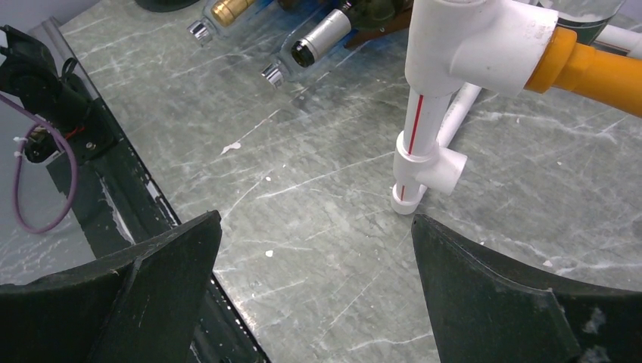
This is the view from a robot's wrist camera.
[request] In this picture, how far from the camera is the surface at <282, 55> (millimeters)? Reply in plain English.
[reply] The surface at <282, 55> lies at roughly 433 mm from the camera.
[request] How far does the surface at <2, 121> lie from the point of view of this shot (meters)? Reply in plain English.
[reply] Looking through the camera, the surface at <2, 121> is about 0.581 m away.
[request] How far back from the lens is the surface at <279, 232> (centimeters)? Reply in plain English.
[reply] Along the camera's viewing axis, the surface at <279, 232> is 43.7 cm out.
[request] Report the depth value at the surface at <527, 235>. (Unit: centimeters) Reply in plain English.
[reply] From the viewpoint of this photo, the surface at <527, 235> is 39.3 cm away.
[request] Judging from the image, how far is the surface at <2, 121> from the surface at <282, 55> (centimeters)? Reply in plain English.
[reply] Taking depth into account, the surface at <2, 121> and the surface at <282, 55> are 54.3 cm apart.
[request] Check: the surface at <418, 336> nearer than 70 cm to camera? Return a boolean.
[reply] True
